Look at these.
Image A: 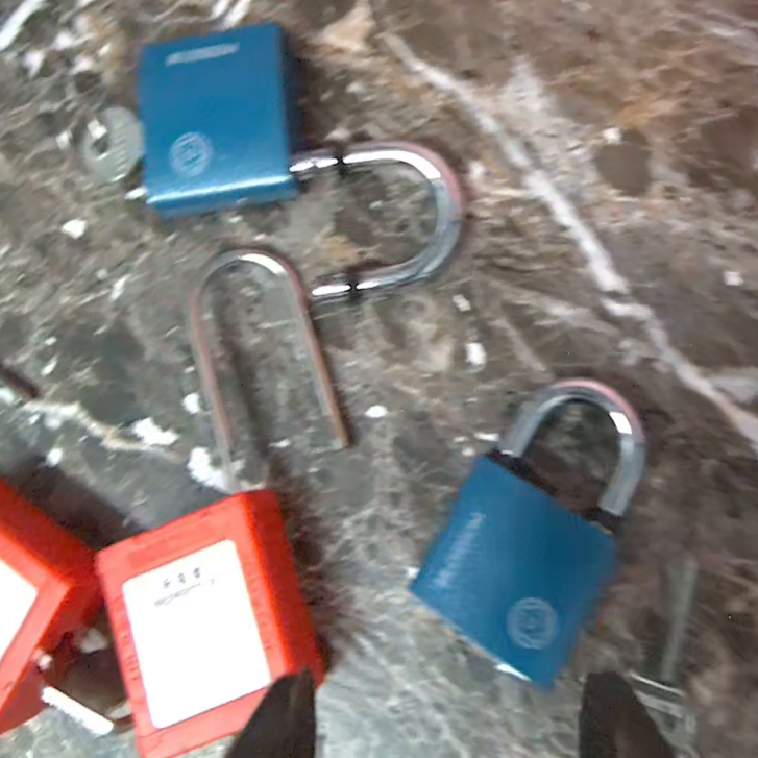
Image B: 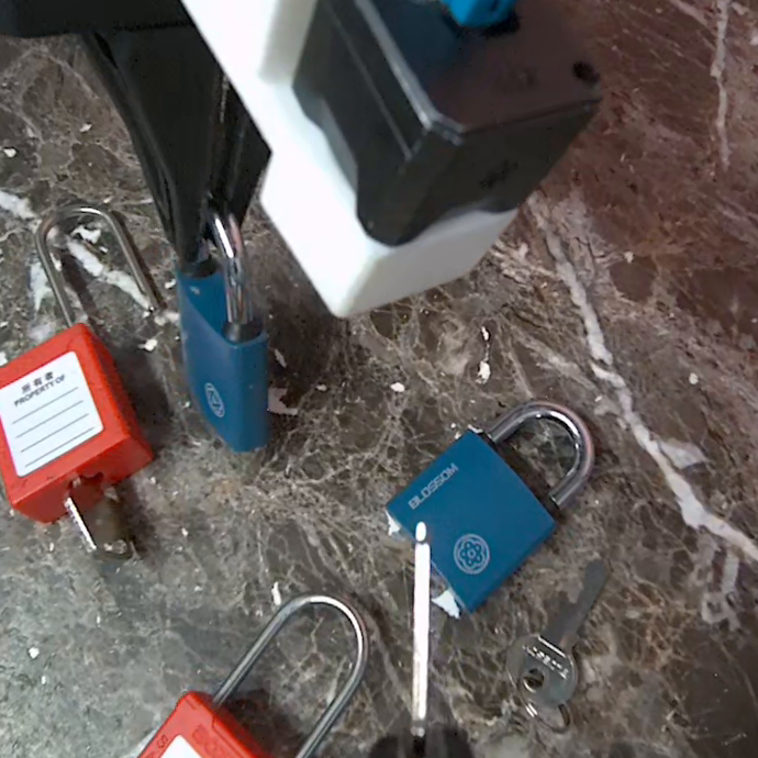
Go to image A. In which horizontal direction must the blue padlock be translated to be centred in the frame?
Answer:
left
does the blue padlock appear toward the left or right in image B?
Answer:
left
